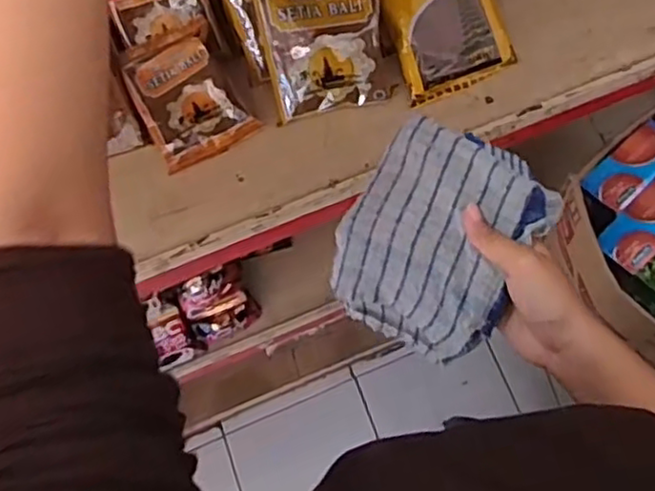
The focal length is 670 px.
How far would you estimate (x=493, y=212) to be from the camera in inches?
17.81

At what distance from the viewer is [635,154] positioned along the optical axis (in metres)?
0.746

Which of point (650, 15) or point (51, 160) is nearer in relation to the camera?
point (51, 160)

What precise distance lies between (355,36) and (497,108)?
170 millimetres

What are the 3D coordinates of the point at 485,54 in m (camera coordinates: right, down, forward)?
(0.170, -0.205, 0.693)

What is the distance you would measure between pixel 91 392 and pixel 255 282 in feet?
2.785

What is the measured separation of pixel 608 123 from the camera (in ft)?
3.521

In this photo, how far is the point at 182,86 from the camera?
725 millimetres

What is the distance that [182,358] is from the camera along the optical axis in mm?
1062

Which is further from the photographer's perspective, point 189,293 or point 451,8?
point 189,293

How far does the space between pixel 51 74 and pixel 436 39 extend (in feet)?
1.521

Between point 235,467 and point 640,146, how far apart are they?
113.4 cm

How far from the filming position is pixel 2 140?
0.291 m

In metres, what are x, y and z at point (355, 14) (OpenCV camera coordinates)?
(0.028, -0.229, 0.655)

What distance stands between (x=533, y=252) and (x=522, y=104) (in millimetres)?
304

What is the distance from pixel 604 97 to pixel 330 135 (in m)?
0.307

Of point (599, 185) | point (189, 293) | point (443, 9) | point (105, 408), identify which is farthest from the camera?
point (189, 293)

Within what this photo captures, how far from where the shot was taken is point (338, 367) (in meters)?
1.541

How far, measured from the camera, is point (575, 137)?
110.1 cm

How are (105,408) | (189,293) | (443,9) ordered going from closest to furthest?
(105,408) < (443,9) < (189,293)

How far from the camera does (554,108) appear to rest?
2.269 feet

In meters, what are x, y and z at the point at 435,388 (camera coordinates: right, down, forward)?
(0.249, 0.321, 1.529)

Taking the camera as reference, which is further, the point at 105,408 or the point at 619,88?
the point at 619,88
